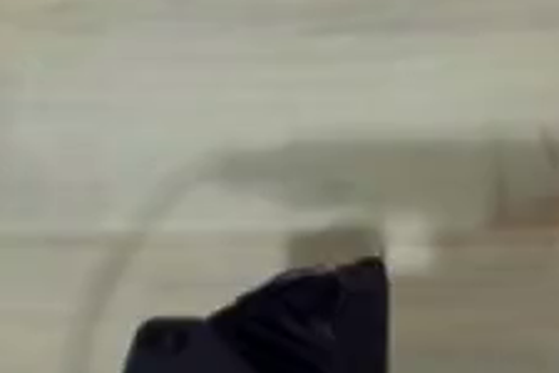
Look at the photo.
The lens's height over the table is 42 centimetres.
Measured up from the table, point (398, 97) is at 0 centimetres.
